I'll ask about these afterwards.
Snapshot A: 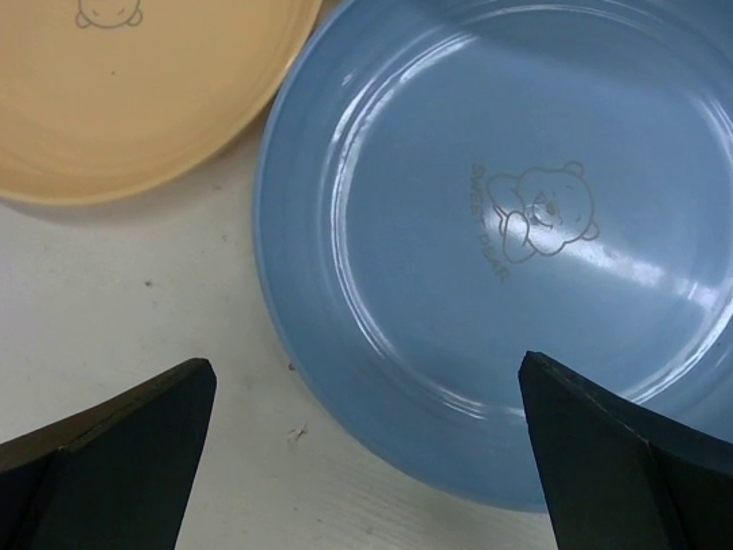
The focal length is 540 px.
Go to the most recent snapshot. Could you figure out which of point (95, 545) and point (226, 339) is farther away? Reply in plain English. My answer is point (226, 339).
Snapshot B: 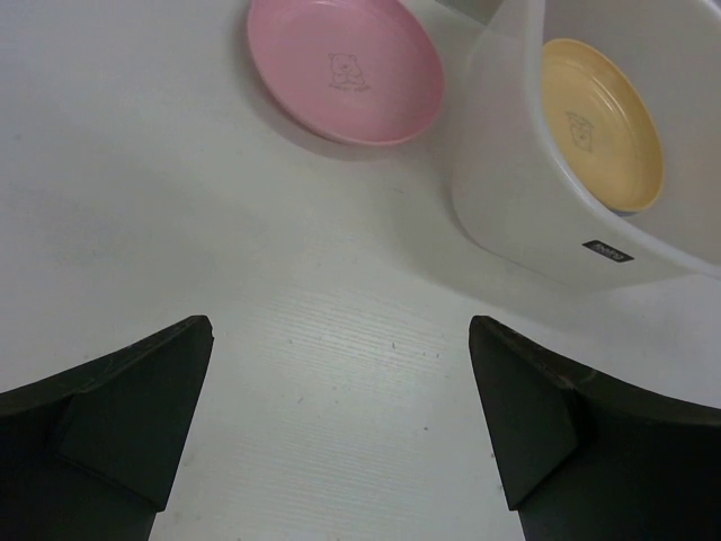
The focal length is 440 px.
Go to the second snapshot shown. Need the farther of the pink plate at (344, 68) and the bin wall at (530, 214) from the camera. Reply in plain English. the pink plate
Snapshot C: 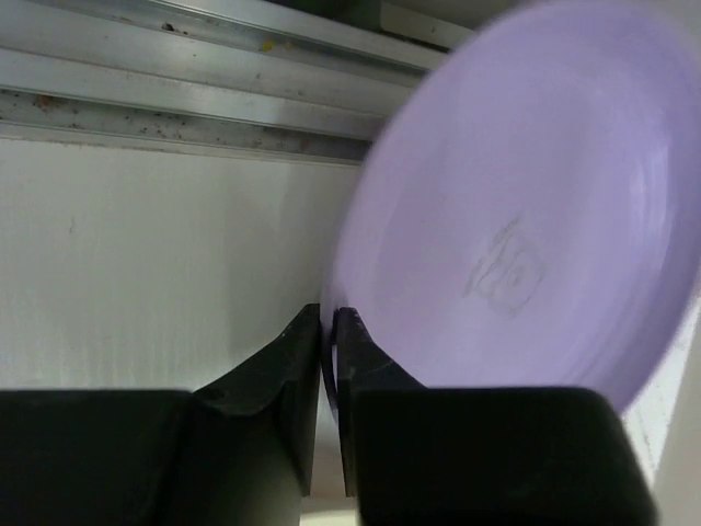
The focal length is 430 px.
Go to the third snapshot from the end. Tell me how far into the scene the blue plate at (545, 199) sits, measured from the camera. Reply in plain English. The depth is 19.7 cm.
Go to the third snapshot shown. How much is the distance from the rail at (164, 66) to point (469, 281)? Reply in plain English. Estimated: 12.8 cm.
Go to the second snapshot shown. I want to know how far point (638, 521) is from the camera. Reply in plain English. Looks like 6.7 cm.
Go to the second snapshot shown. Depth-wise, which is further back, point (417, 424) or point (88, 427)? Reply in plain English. I'd go with point (417, 424).
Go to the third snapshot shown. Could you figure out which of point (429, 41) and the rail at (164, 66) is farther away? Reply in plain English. It would be point (429, 41).
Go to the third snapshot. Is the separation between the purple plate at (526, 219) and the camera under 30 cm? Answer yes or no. yes
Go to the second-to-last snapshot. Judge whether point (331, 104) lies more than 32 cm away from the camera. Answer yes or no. yes
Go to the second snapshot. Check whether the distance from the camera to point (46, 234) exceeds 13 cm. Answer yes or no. yes
